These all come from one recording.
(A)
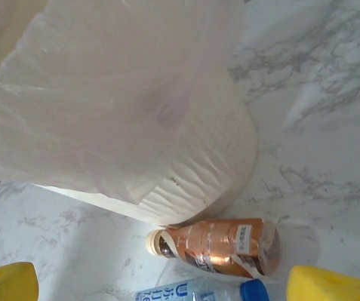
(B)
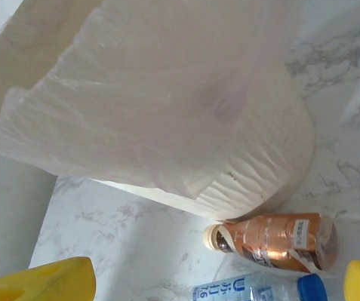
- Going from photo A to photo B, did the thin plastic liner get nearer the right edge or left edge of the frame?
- right edge
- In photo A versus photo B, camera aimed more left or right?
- right
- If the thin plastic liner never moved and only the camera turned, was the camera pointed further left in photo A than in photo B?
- no
